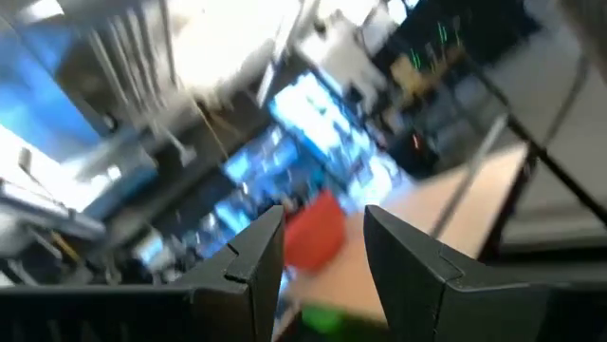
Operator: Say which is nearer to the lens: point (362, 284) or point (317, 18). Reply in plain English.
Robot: Between point (362, 284) and point (317, 18), the lens is nearest to point (362, 284).
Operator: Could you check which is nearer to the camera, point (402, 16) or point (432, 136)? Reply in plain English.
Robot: Comparing how far point (402, 16) and point (432, 136) are from the camera, the nearer is point (432, 136).
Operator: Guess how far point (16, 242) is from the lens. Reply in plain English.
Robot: From where the picture was taken, point (16, 242) is about 3.75 m away.
